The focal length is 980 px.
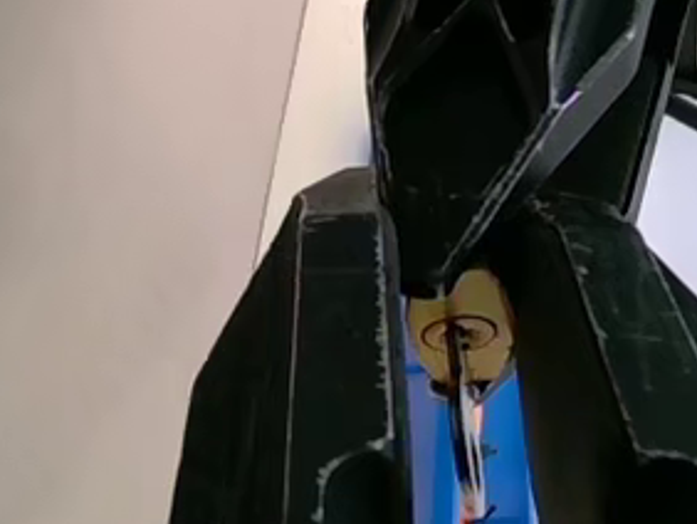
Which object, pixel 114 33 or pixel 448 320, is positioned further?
pixel 114 33

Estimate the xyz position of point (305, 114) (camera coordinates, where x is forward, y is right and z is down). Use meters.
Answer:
(0.431, -0.019, -0.066)

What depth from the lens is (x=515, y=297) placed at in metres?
0.09

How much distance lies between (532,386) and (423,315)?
11mm

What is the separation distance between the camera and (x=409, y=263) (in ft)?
0.27

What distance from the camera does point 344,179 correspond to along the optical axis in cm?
9.0

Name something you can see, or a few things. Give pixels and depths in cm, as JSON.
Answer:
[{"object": "key", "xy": [468, 357], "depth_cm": 8.8}]

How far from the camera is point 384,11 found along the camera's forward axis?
8.9 cm

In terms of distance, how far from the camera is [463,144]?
8.2 cm

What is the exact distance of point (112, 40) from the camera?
0.27m

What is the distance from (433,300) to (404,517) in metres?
0.02

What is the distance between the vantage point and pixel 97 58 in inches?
10.41

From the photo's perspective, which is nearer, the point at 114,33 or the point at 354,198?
the point at 354,198

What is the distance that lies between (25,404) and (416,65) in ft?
0.56

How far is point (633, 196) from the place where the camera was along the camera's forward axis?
0.12 m

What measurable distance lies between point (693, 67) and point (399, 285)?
0.09 meters

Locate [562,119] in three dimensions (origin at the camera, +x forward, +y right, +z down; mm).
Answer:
(82, 18, -12)
